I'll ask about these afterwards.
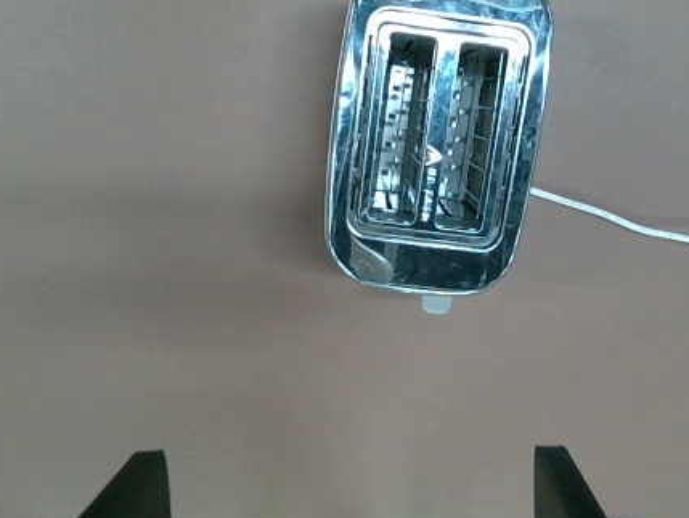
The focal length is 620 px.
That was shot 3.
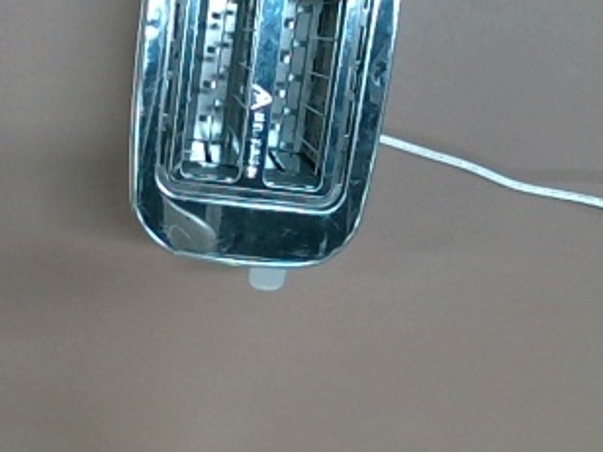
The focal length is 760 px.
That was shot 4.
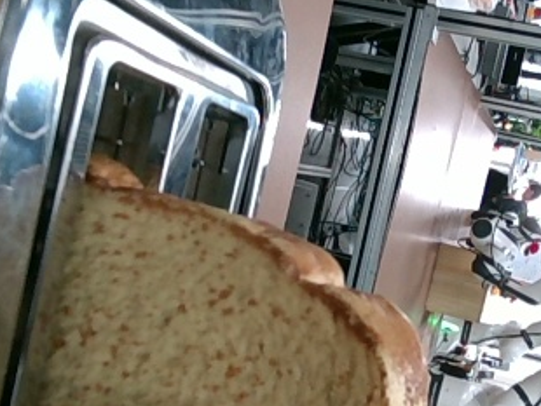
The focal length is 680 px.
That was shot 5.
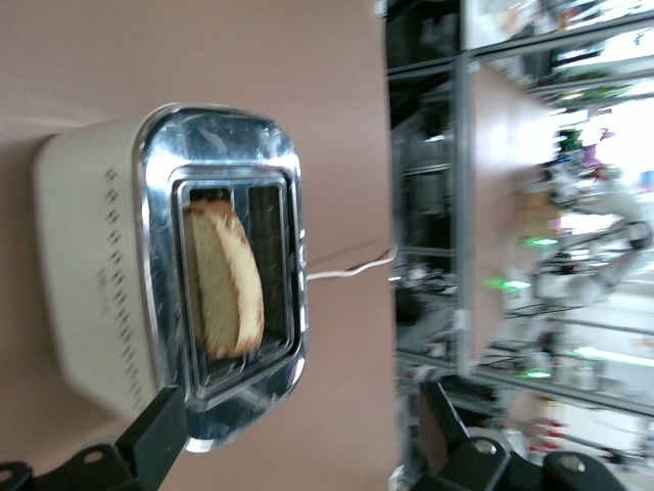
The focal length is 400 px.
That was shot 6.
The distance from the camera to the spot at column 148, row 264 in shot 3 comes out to 67.8cm.
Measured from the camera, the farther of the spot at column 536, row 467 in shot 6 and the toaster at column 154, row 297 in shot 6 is the toaster at column 154, row 297 in shot 6.
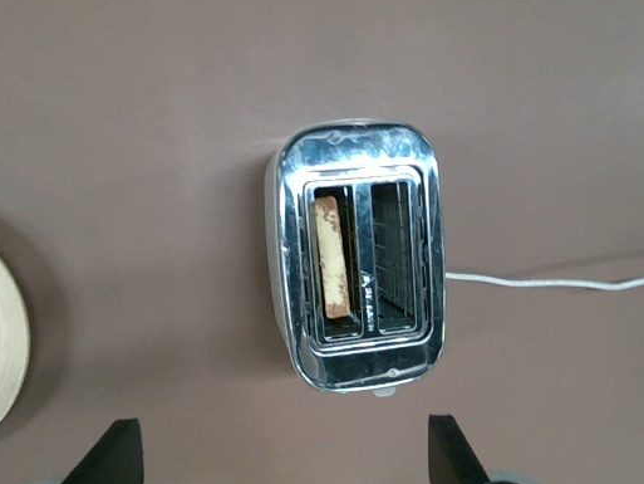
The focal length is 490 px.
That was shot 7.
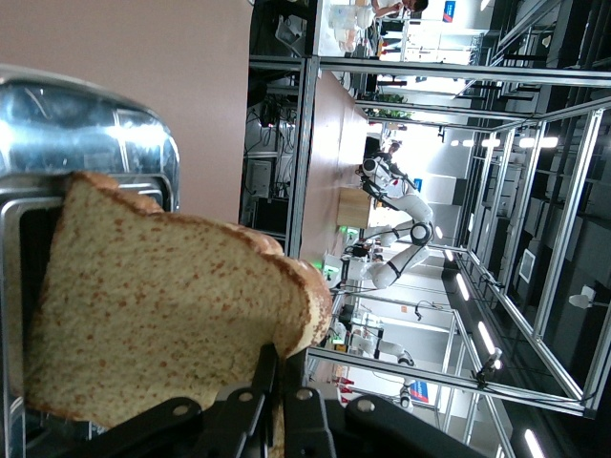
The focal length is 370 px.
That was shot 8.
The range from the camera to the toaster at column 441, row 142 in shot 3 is 45.7cm.
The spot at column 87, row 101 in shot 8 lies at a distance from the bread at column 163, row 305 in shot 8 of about 10.4cm.
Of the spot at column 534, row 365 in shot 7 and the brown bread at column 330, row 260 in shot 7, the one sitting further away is the spot at column 534, row 365 in shot 7.
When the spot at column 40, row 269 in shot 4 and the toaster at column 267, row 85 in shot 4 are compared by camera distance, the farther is the spot at column 40, row 269 in shot 4.
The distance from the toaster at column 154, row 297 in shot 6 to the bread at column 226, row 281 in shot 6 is 4.4cm.
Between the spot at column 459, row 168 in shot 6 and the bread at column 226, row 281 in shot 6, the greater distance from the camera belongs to the spot at column 459, row 168 in shot 6.
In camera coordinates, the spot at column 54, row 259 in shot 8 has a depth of 15.8cm.
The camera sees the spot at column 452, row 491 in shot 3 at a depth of 73.2cm.
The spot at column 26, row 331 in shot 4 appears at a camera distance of 66.3cm.
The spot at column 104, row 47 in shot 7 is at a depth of 55.5cm.
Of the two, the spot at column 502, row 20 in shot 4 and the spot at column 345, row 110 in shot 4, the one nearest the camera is the spot at column 345, row 110 in shot 4.
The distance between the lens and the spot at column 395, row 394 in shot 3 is 70.4cm.
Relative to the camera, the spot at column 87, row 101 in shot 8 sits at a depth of 17.2cm.
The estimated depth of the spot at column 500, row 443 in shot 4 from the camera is 75.6cm.
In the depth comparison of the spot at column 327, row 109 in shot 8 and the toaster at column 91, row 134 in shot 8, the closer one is the toaster at column 91, row 134 in shot 8.
